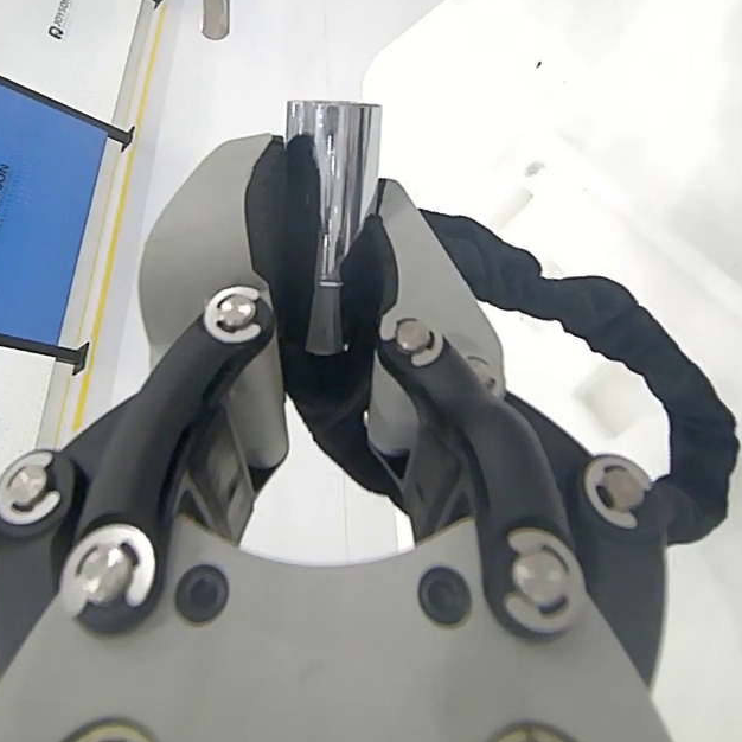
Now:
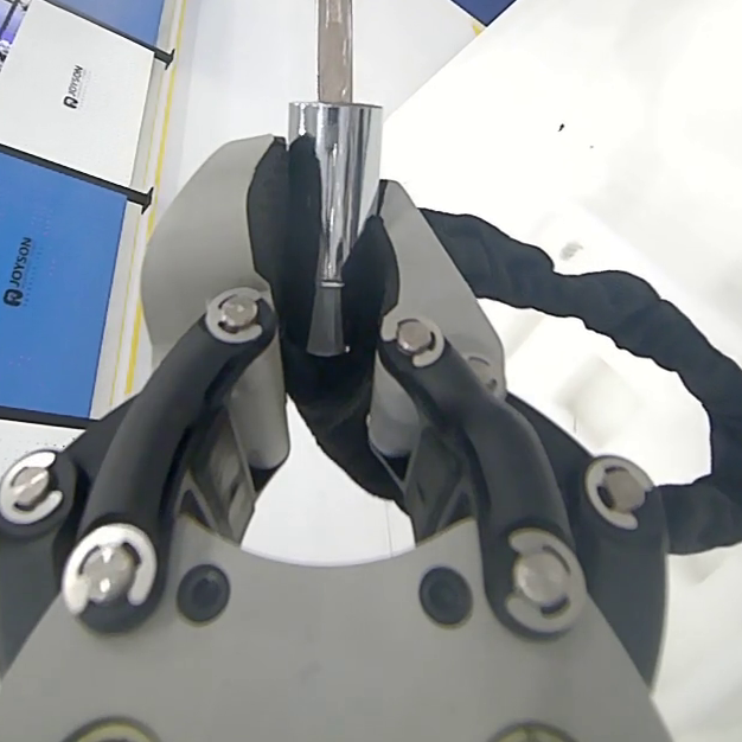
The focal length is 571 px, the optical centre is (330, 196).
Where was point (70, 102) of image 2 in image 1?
[55, 32]
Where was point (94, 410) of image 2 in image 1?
[63, 338]
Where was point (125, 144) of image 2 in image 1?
[108, 79]
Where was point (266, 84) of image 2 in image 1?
[255, 32]
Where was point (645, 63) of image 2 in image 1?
[617, 14]
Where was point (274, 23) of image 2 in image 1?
out of view
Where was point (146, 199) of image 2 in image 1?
[126, 138]
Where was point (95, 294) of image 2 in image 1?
[68, 228]
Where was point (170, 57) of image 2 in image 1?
out of view
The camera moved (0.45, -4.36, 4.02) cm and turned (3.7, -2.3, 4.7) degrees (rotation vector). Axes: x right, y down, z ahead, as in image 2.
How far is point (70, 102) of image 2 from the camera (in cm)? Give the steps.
Match in image 1: (55, 32)
Lens distortion: small
Corrected for the turn = (55, 32) rotated by (-3.7, 2.3, -4.7) degrees = (76, 95)
Parallax in y = 95 - 102 = -7 px, too small to triangulate
Estimated depth: about 380.3 cm
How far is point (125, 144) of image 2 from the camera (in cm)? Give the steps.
Match in image 1: (108, 79)
Lens distortion: small
Corrected for the turn = (108, 79) rotated by (-3.7, 2.3, -4.7) degrees = (129, 135)
Parallax in y = 135 - 144 = -9 px, too small to triangulate
Estimated depth: about 392.8 cm
